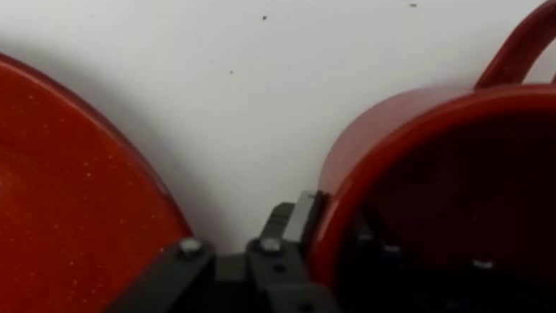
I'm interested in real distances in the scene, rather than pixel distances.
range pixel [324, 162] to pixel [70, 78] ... 10.9 cm
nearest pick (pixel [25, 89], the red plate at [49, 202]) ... pixel [25, 89]
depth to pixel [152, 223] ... 19.4 cm
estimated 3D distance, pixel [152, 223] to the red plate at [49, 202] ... 5.5 cm
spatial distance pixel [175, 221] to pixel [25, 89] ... 7.5 cm
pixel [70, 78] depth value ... 20.7 cm
